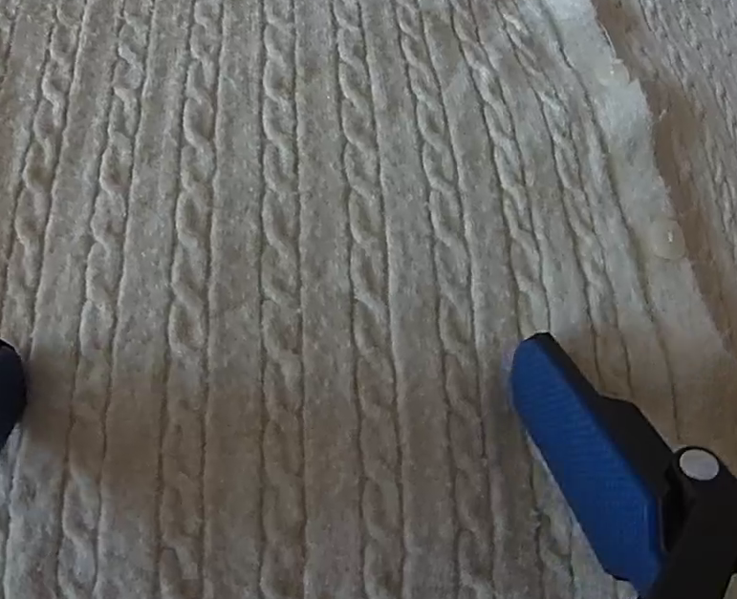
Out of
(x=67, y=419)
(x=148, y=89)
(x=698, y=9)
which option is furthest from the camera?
(x=698, y=9)

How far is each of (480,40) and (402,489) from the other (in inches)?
4.85

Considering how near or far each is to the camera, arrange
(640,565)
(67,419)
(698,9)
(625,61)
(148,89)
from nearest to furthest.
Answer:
(640,565)
(67,419)
(148,89)
(625,61)
(698,9)

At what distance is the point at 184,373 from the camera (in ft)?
0.36

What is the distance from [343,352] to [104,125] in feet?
0.25

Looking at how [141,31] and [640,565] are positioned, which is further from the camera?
[141,31]

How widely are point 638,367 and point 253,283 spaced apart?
92mm

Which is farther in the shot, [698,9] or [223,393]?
[698,9]

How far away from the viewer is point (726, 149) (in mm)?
168

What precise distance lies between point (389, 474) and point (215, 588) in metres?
0.04

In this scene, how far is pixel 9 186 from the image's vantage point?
0.370ft

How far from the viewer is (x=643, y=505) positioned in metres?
0.07

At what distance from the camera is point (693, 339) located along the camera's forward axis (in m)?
0.14

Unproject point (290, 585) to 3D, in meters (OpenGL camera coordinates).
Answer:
(-0.012, -0.055, -0.102)

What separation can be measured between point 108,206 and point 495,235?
0.09 meters

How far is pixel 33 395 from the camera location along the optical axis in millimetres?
103

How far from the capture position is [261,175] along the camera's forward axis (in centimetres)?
12.7

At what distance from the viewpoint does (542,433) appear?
0.11m

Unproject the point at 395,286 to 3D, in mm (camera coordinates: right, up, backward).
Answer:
(6, 3, -126)

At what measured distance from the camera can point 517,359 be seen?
11.8 centimetres

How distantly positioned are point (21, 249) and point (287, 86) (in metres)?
0.07

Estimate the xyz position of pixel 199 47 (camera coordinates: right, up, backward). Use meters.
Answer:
(-0.042, 0.063, -0.134)

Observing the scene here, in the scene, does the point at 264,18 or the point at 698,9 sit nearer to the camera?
the point at 264,18
